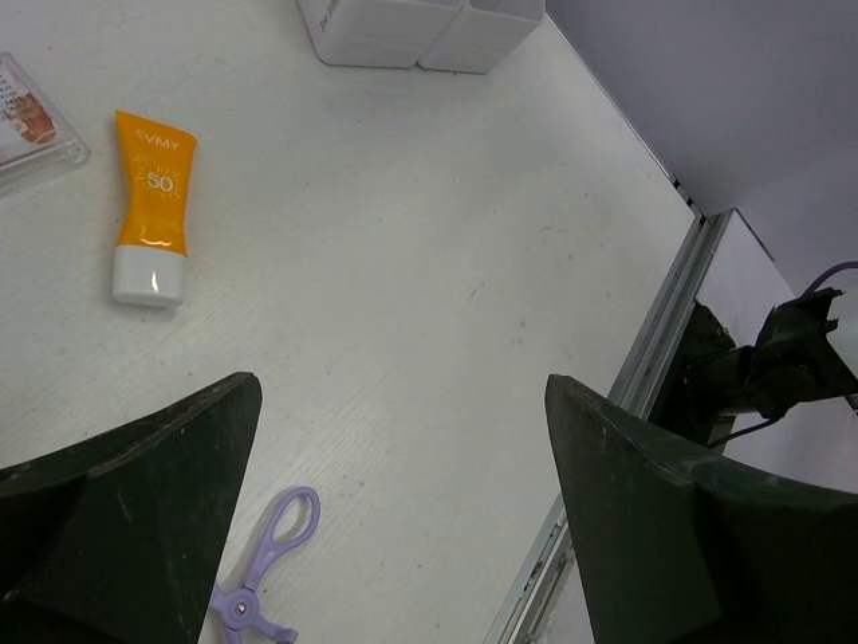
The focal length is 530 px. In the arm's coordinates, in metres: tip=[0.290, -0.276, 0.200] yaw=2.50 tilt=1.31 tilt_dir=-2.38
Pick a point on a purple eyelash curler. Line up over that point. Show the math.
Purple eyelash curler: at (236, 607)
Where the gripper would land: (241, 457)
Error right in the image: about 0.003 m
Error up in the image: about -0.075 m
Image right, in the arm's axes = (cos(yaw), sin(yaw)) = (cos(2.50), sin(2.50)) = (-0.801, 0.598)
Image up, in the arm's axes = (-sin(yaw), cos(yaw)) = (-0.598, -0.801)
Move = error right * image right + error up * image up = 0.003 * (-0.801, 0.598) + (-0.075) * (-0.598, -0.801) = (0.042, 0.062) m
Target = tip + move = (0.290, -0.276) + (0.042, 0.062) = (0.332, -0.214) m
Length of the move = sqrt(0.042^2 + 0.062^2) = 0.075 m
Already lined up (within 0.02 m)? 0.075 >= 0.02, so no
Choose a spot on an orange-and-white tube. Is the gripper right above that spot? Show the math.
Orange-and-white tube: at (150, 255)
Where the gripper would land: (241, 457)
Error right in the image: about -0.065 m
Error up in the image: about 0.096 m
Image right, in the arm's axes = (cos(yaw), sin(yaw)) = (cos(2.50), sin(2.50)) = (-0.801, 0.598)
Image up, in the arm's axes = (-sin(yaw), cos(yaw)) = (-0.598, -0.801)
Move = error right * image right + error up * image up = -0.065 * (-0.801, 0.598) + 0.096 * (-0.598, -0.801) = (-0.005, -0.116) m
Target = tip + move = (0.290, -0.276) + (-0.005, -0.116) = (0.285, -0.392) m
Length of the move = sqrt((-0.005)^2 + (-0.116)^2) = 0.116 m
Lined up (within 0.02 m)? 0.116 >= 0.02, so no
